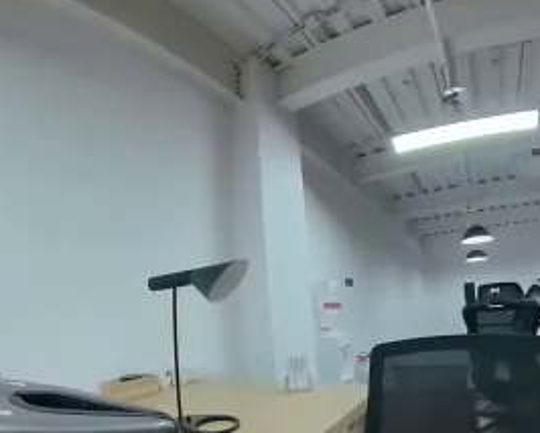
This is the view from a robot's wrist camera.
The Euclidean distance from the surface at (411,202) to the surface at (496,66) measures 2.98 metres.
The surface at (530,263) appears at a camera distance of 3.85 metres.
The z-distance from the camera to the surface at (423,301) is 4.72 metres.
